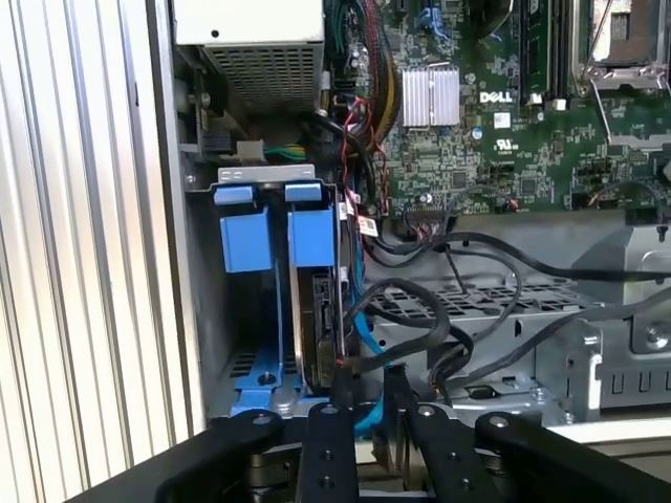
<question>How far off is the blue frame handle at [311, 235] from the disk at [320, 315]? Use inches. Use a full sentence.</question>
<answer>The distance of the disk from the blue frame handle is about 1.6 in.</answer>
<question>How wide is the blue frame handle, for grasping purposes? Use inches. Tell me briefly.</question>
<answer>The blue frame handle measures 0.8 in across.</answer>
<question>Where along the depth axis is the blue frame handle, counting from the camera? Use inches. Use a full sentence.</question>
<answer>Measured from the camera, the blue frame handle is 7.7 in away.</answer>
